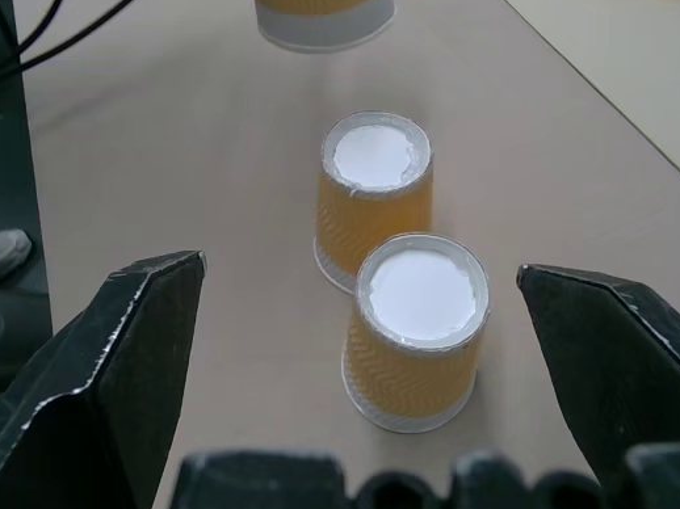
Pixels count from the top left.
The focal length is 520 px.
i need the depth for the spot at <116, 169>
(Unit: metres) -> 0.339 metres
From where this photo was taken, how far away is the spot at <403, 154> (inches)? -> 9.4 inches
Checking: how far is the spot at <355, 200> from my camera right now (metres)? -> 0.231 metres
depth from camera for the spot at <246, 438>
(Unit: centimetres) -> 24.6 centimetres
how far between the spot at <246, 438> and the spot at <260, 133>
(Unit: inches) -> 7.9 inches
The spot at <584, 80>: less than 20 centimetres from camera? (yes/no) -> no
